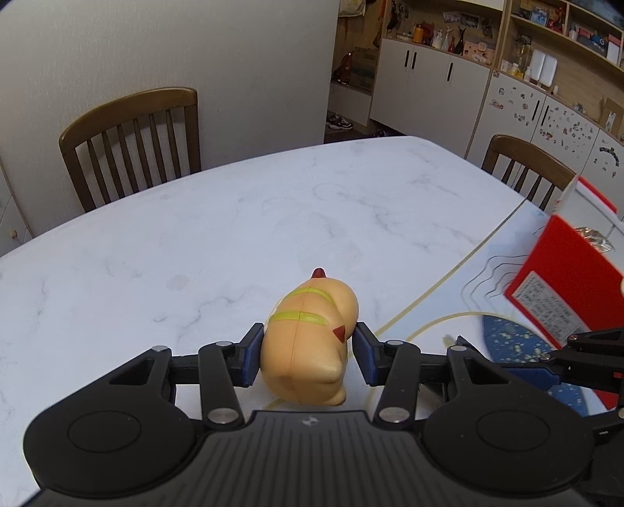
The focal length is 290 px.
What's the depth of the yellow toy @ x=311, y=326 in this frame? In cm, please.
13 cm.
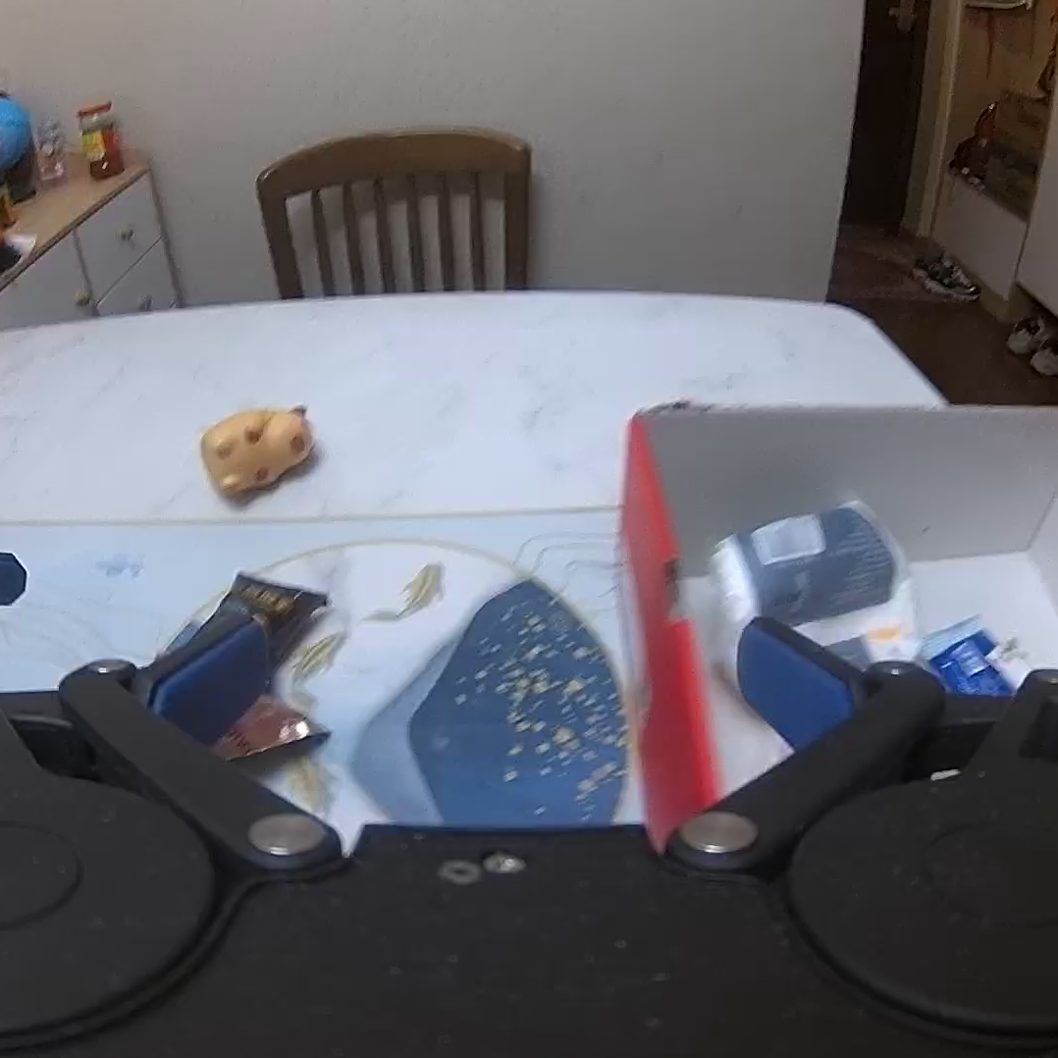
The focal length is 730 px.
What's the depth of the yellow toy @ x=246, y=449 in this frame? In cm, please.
44 cm.
